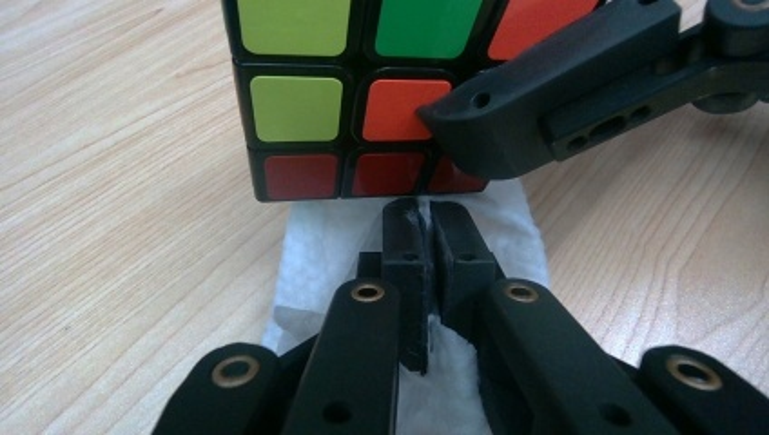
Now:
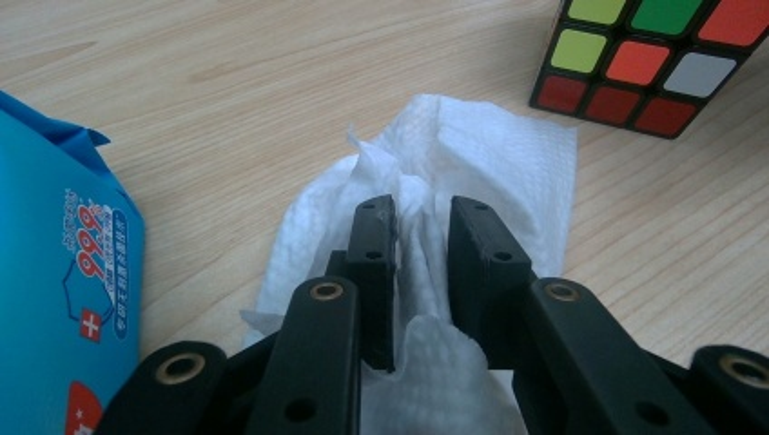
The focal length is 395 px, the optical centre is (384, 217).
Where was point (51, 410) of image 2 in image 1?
out of view
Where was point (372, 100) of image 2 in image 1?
[127, 214]
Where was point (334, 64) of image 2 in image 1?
[84, 177]
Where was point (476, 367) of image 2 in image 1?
moved
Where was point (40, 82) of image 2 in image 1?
out of view
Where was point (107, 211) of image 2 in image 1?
out of view
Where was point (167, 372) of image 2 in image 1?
on the gripper
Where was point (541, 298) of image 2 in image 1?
on the gripper
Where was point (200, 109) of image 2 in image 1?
out of view
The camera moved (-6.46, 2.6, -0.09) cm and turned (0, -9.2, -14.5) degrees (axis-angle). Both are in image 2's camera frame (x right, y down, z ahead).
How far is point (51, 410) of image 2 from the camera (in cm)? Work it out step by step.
Match in image 1: out of view, so can't triangulate
Estimated depth ≈ 7.1 cm
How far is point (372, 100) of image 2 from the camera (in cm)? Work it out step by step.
Match in image 1: (127, 214)
Lens distortion: small
Corrected for the turn = (127, 214) rotated by (0, 9.2, 14.5) degrees = (217, 163)
Disparity in x = 217 - 372 = -155 px
Pixels from centre = 217 - 384 = -167 px
Depth = (focal length * move right - pixels from centre * move ahead) / disparity = (395 * (-6.46) - (-167) * (-0.09)) / (-155) = (-2551.7 - 15.03) / (-155) = -2566.73 / (-155) = 16.6 cm
